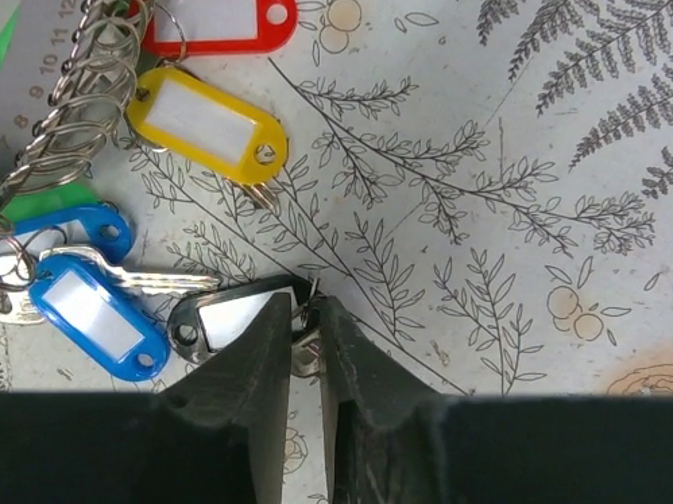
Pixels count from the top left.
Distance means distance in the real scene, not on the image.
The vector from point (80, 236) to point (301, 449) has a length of 9.5 cm.
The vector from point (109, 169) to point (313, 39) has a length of 7.2 cm.
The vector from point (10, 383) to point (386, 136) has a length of 14.4 cm.
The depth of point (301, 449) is 16.5 cm.
